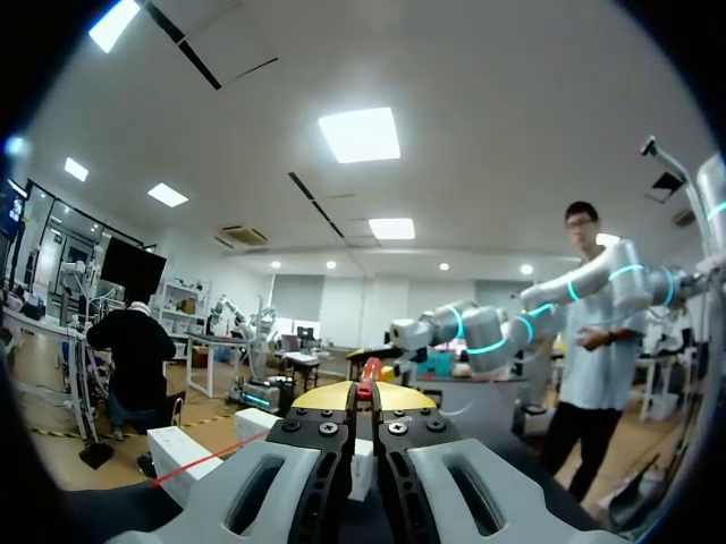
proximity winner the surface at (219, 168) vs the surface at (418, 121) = the surface at (418, 121)
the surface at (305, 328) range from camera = 5.43 m
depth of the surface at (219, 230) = 3.74 m
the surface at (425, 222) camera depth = 3.25 m
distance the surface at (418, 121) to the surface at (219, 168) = 2.13 m
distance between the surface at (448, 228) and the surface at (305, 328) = 3.86 m
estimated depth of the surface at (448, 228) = 3.34 m
